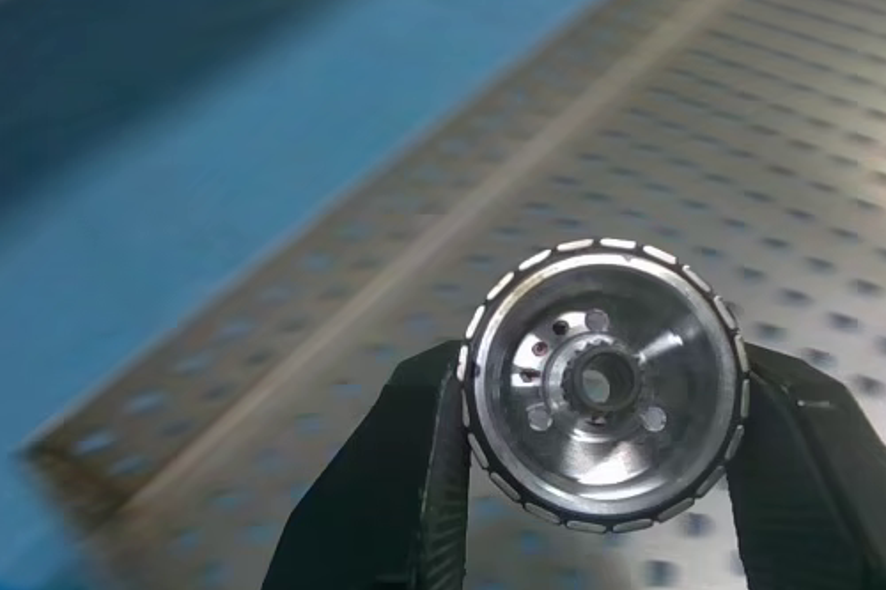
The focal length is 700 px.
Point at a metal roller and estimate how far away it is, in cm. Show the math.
Pixel: (601, 362)
Edge pixels: (603, 240), (603, 530)
Apparent size = 530 - 240 = 290 px
Actual size ≈ 4.0 cm
Depth = focal length × actual size / apparent size = 700 × 4.0 / 290 = 9.7 cm
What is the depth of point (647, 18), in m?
0.29
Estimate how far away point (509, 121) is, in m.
0.26
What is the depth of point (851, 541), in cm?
6.3
